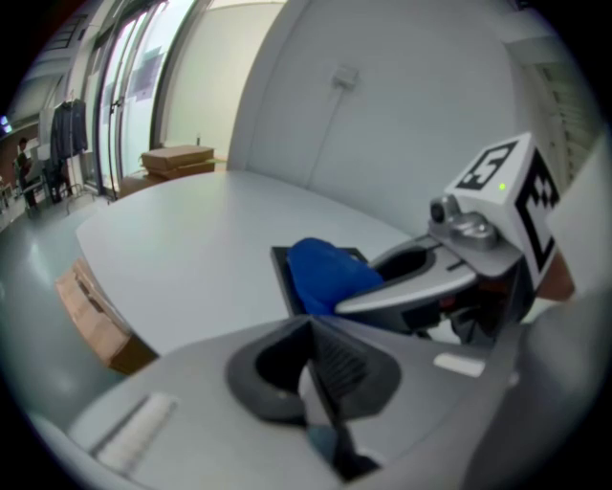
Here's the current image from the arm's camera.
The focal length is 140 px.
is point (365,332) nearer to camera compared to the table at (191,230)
yes
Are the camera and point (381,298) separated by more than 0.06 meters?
yes
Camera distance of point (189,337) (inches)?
3.2
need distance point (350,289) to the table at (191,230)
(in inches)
8.5
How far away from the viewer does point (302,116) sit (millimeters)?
447
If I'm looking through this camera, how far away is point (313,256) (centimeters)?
12.9
